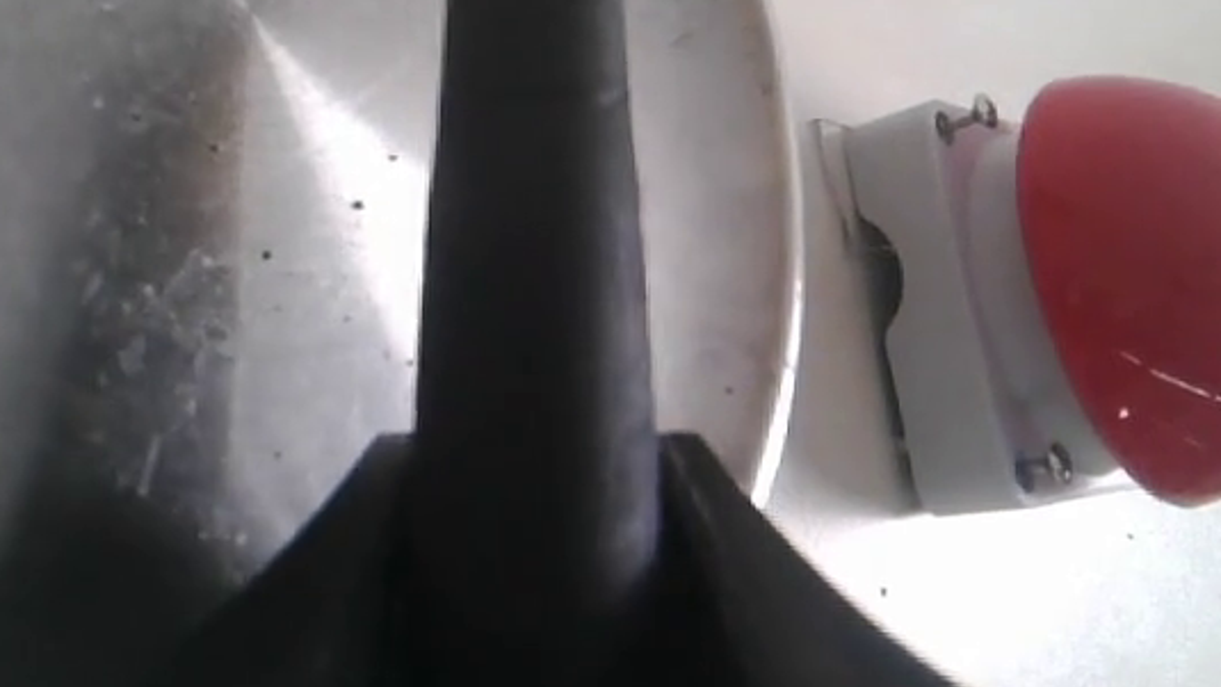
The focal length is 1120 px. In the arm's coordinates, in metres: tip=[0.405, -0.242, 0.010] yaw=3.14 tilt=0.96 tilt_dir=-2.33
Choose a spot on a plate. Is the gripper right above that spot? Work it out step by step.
Plate: pixel (65, 174)
Spot straight below the gripper: (361, 518)
Offset right in the image ≈ -0.041 m
Offset up in the image ≈ 0.037 m
Image right, in the arm's axes = (cos(yaw), sin(yaw)) = (cos(3.14), sin(3.14)) = (-1.000, 0.002)
Image up, in the arm's axes = (-sin(yaw), cos(yaw)) = (-0.002, -1.000)
Move = offset right × image right + offset up × image up = -0.041 × (-1.000, 0.002) + 0.037 × (-0.002, -1.000) = (0.041, -0.037) m
New position = tip + move = (0.405, -0.242) + (0.041, -0.037) = (0.446, -0.279) m
Length of the move = √(0.041² + (-0.037)²) = 0.055 m
Lined up (within 0.02 m)? 0.055 ≥ 0.02, so no
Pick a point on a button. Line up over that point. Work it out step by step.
Button: pixel (1146, 288)
Spot straight below the gripper: (361, 518)
Offset right in the image ≈ 0.133 m
Offset up in the image ≈ 0.042 m
Image right, in the arm's axes = (cos(yaw), sin(yaw)) = (cos(3.14), sin(3.14)) = (-1.000, 0.002)
Image up, in the arm's axes = (-sin(yaw), cos(yaw)) = (-0.002, -1.000)
Move = offset right × image right + offset up × image up = 0.133 × (-1.000, 0.002) + 0.042 × (-0.002, -1.000) = (-0.133, -0.042) m
New position = tip + move = (0.405, -0.242) + (-0.133, -0.042) = (0.272, -0.284) m
Length of the move = √((-0.133)² + (-0.042)²) = 0.139 m
Lined up before moving (within 0.02 m)? 0.139 ≥ 0.02, so no
